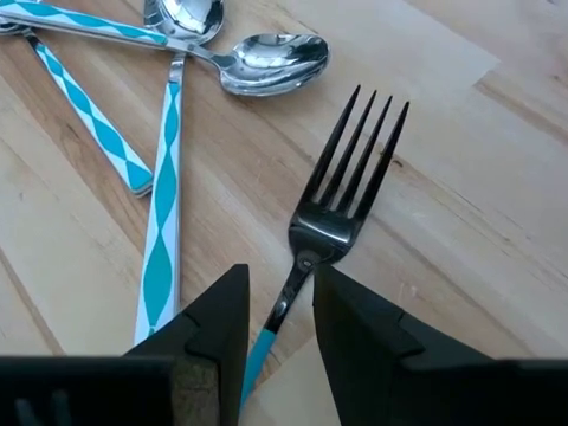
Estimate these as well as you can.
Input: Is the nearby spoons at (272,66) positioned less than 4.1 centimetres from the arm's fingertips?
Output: No.
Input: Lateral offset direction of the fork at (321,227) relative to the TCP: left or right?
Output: Right.
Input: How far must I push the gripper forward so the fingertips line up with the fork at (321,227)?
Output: 3.7 centimetres.
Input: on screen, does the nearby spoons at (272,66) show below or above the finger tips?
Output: Above.
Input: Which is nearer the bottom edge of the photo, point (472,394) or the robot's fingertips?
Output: Point (472,394).
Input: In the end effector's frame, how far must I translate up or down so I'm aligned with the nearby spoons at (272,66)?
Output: Up 5.7 centimetres.
